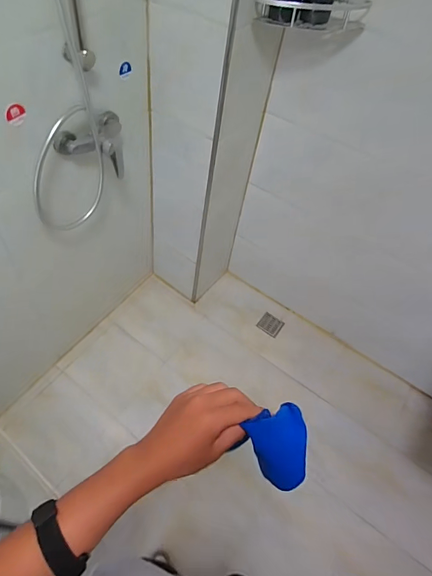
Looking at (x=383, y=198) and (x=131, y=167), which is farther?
(x=383, y=198)

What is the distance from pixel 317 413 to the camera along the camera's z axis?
160.7 cm

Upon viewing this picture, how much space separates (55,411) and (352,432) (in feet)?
3.96

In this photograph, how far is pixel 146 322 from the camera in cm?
167.4

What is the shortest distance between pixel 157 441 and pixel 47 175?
31.59 inches

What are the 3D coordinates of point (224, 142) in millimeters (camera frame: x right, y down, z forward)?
(29, -536, 1308)

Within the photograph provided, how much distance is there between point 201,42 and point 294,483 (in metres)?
0.99

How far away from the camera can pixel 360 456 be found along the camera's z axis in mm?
1564

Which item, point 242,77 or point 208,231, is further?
point 208,231

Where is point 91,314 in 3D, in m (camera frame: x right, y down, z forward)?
(-0.533, 0.108, 1.507)

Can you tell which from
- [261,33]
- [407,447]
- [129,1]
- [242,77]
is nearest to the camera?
[129,1]

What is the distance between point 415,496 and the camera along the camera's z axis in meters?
1.51

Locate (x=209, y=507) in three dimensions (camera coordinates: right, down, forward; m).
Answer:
(-0.030, 0.732, 1.275)

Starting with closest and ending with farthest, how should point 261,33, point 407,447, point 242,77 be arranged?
point 261,33, point 242,77, point 407,447

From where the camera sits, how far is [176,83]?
1.02m

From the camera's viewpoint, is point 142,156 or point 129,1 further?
point 142,156

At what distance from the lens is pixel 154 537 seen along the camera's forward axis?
122.9cm

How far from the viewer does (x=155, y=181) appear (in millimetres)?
1363

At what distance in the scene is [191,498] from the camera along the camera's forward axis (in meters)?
1.29

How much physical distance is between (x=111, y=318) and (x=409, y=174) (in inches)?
54.06

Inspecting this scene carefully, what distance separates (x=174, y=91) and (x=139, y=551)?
144.3 centimetres

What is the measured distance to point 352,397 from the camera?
1638mm

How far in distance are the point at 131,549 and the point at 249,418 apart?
1.07 metres
